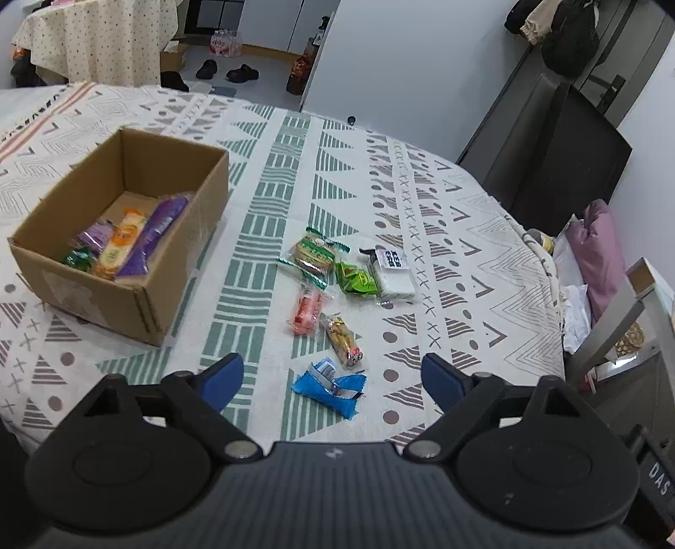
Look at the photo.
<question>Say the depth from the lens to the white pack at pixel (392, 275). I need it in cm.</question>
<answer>Roughly 37.2 cm.</answer>
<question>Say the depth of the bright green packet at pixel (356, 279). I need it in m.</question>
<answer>0.342 m or so.</answer>
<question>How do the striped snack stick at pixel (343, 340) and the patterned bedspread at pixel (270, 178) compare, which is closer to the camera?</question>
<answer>The striped snack stick is nearer.</answer>
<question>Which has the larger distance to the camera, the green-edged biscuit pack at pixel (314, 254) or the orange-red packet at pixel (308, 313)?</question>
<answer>It's the green-edged biscuit pack.</answer>
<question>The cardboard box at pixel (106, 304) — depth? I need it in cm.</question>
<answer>I'd estimate 19.0 cm.</answer>
